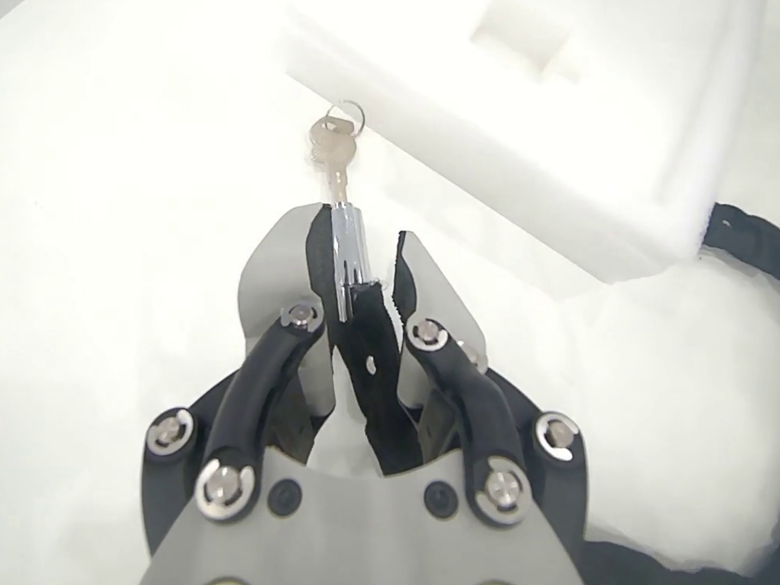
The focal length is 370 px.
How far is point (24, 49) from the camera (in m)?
0.174
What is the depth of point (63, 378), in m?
0.142
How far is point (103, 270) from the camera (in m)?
0.154
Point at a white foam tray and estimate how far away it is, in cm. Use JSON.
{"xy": [544, 14], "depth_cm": 17.8}
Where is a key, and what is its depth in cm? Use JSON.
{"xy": [334, 145], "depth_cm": 17.6}
